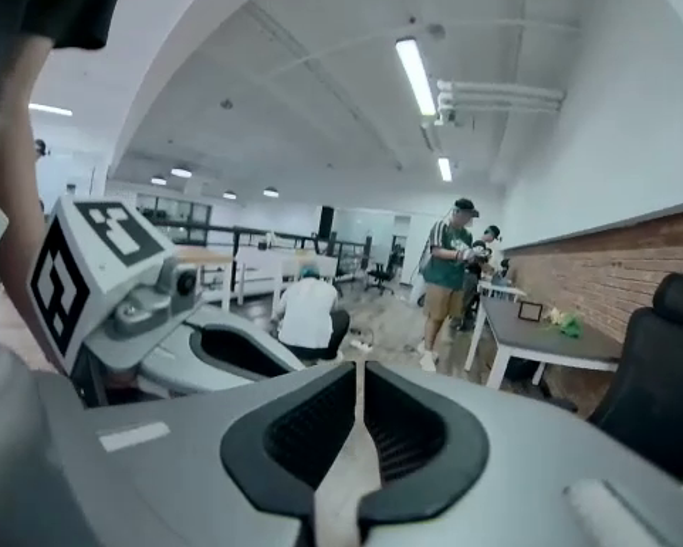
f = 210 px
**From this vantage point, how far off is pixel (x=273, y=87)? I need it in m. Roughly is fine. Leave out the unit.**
2.5

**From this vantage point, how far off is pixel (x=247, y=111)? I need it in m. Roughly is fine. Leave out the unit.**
3.0

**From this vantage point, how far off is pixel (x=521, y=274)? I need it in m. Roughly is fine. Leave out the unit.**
2.8

